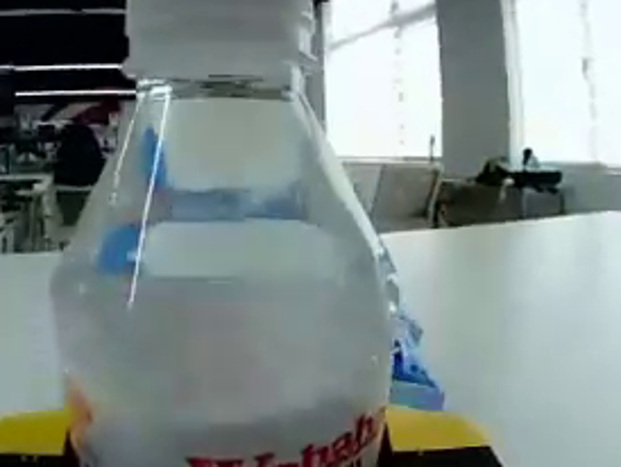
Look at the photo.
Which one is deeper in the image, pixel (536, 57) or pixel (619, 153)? pixel (536, 57)
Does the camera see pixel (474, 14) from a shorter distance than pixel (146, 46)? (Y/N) N
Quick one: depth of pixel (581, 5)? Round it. about 2.4 m
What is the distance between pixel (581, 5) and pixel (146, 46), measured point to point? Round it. about 3.1 m
